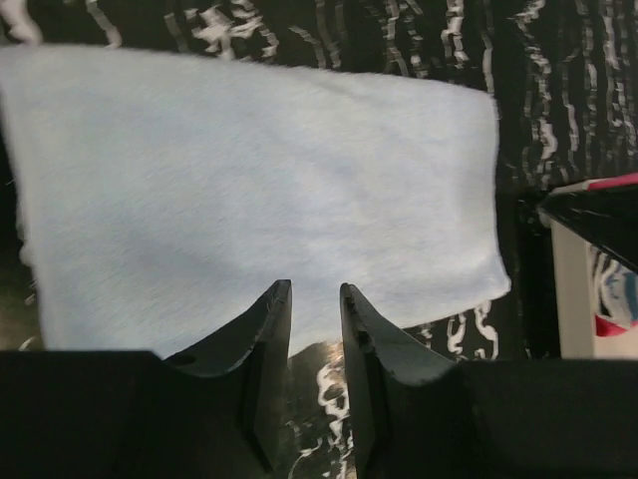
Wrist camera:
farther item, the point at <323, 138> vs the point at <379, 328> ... point at <323, 138>
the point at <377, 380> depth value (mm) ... 67
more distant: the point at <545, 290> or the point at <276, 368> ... point at <545, 290>
